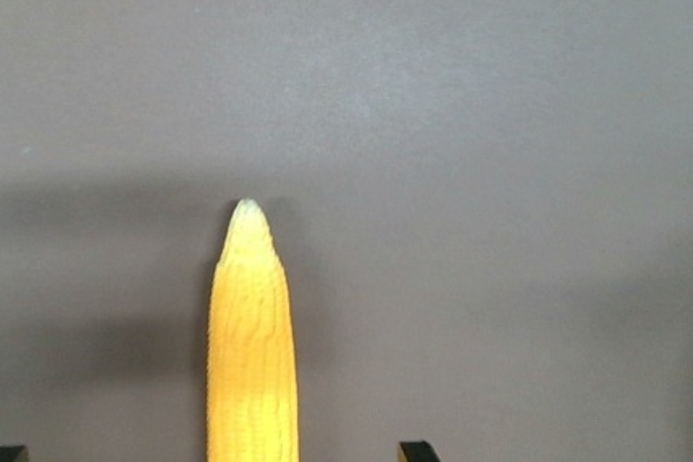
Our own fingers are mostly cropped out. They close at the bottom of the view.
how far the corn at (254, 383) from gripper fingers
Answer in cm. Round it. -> 15 centimeters
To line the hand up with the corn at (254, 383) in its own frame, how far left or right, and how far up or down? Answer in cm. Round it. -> 1 centimeter to the right and 4 centimeters down
